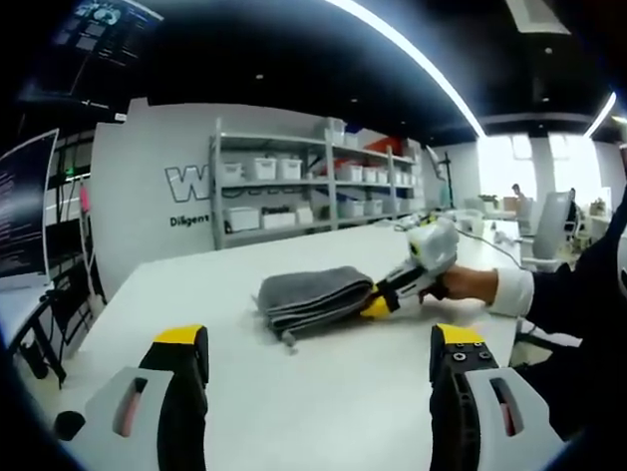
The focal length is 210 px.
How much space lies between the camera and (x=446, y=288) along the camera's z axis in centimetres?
28.7

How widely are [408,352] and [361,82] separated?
133.38 inches

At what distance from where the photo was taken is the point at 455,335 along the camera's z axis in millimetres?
77

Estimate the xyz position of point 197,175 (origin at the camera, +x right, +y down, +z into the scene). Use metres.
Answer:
(-1.494, -0.775, 2.363)

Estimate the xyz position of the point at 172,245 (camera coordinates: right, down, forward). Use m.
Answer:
(-1.756, 0.132, 2.222)

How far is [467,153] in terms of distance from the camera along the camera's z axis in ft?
14.079

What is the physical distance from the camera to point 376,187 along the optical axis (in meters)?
4.177

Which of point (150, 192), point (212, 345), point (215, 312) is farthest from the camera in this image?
point (150, 192)

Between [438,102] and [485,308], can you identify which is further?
[438,102]

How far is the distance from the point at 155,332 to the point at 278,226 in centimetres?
248.1

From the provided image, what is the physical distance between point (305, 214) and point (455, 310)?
2713 mm

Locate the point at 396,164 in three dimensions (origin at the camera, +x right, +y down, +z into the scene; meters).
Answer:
(1.829, -1.578, 4.250)

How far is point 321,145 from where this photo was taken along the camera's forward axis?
9.065 feet

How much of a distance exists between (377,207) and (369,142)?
1.654m

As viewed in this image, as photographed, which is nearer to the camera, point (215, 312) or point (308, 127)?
point (215, 312)

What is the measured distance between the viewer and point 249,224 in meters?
2.479

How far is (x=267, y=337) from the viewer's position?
29.7 centimetres

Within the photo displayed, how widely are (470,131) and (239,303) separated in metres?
6.114

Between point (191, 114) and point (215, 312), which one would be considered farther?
point (191, 114)

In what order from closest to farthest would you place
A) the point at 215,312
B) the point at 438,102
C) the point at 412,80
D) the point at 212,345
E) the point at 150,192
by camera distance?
the point at 212,345
the point at 215,312
the point at 150,192
the point at 412,80
the point at 438,102

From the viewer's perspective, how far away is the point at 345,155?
3.429 meters

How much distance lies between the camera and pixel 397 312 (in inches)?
13.23

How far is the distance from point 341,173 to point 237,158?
1604 mm
